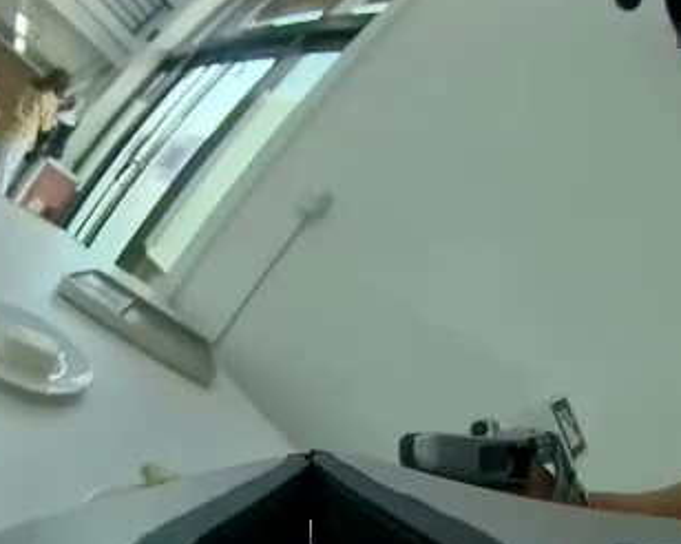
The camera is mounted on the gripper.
Query: From where this photo was taken, how far away is pixel (262, 155) in cm? Write numbers in words.
Result: One hundred nineteen centimetres.
Query: At what distance from the camera does pixel (556, 339) appear in cm? Write numbers in words.
Result: Sixty-two centimetres.
Query: need distance pixel (505, 328) to pixel (151, 54)
(in cm) Write numbers in words.
Result: Four hundred seventy-one centimetres.
Query: Give me the range from the camera to pixel (505, 328). (in cm) Write numbers in words.
Result: Sixty-seven centimetres.
Query: Is the camera more than 50 centimetres away from pixel (454, 129)?
Result: Yes.
Query: In three-dimensional space, how far apart are pixel (262, 155) and pixel (454, 129) in cm? Write numbers in words.
Result: Sixty-seven centimetres.
Query: Estimate the distance between the camera and pixel (151, 54). (in cm) Write numbers in words.
Result: Three hundred thirty-five centimetres.
Query: Range to pixel (118, 226) in cm? Write numbers in words.
Result: Two hundred seventeen centimetres.
